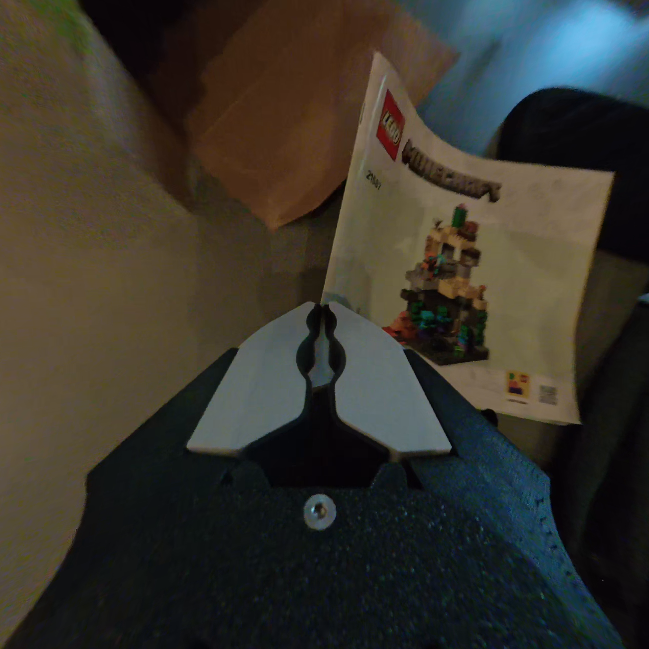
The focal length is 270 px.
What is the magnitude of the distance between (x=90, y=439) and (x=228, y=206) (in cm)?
17.6

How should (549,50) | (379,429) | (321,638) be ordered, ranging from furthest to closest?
(549,50), (379,429), (321,638)

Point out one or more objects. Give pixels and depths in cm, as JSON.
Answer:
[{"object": "white instruction booklet", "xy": [456, 267], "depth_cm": 19.7}]

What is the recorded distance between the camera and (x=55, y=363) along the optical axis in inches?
6.77

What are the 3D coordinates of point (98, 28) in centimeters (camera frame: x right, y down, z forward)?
(-15.6, -20.4, 18.8)

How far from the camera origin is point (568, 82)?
247 mm

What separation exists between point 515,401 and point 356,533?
0.621 feet

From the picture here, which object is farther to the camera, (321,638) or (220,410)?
(220,410)

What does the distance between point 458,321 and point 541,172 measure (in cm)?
12.6

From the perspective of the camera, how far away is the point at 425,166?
193mm

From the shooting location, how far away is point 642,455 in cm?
15.7

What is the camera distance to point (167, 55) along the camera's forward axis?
0.698 feet

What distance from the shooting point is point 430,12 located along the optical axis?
0.25m

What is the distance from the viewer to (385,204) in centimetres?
17.8

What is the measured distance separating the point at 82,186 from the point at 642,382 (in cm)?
40.3

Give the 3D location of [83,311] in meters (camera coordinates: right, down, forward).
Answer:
(-0.159, -0.009, 0.179)

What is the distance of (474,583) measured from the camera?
4.1cm

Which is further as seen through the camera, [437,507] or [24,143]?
[24,143]
